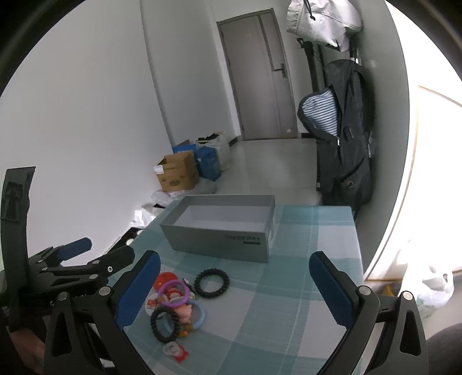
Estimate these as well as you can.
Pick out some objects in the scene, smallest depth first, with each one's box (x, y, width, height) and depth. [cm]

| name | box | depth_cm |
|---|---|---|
| black coiled bracelet | [150, 306, 30, 38] | 16.6 |
| light blue ring | [162, 299, 44, 35] | 17.4 |
| purple ring | [158, 280, 32, 29] | 18.8 |
| black coiled bracelet | [194, 269, 36, 30] | 23.3 |
| gray box | [160, 195, 115, 67] | 33.2 |
| black backpack | [297, 59, 77, 158] | 37.4 |
| white plastic bag | [132, 203, 31, 25] | 104.6 |
| brown cardboard box | [154, 151, 45, 41] | 113.9 |
| white bag | [151, 190, 23, 17] | 119.7 |
| white plastic bag | [151, 177, 65, 30] | 128.8 |
| white bag | [166, 177, 50, 23] | 128.8 |
| blue box | [172, 144, 25, 11] | 135.9 |
| blue box | [194, 146, 27, 35] | 141.3 |
| white plastic bag | [198, 132, 32, 39] | 158.3 |
| white bag | [218, 132, 12, 39] | 165.3 |
| gray door | [220, 13, 78, 127] | 194.6 |

